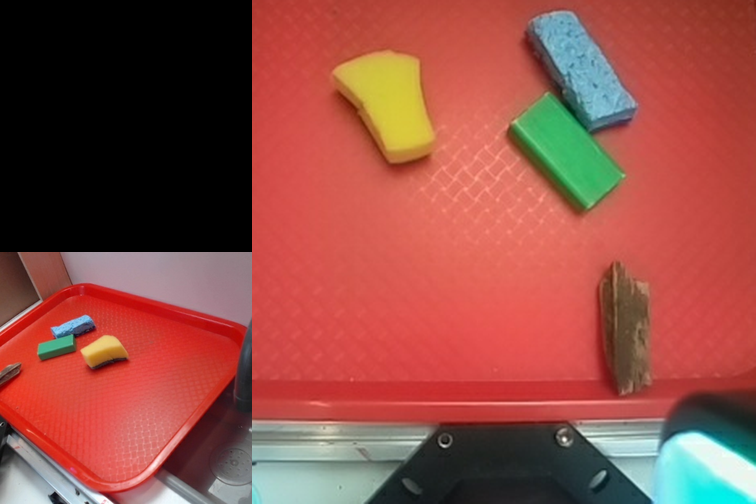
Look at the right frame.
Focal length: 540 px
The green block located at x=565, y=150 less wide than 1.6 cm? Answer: no
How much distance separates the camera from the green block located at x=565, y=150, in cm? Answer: 27.8 cm
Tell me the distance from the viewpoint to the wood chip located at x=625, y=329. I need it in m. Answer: 0.269 m
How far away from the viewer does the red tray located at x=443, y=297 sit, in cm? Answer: 28.4 cm
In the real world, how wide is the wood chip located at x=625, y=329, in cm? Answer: 2.5 cm
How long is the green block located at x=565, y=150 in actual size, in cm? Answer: 6.1 cm
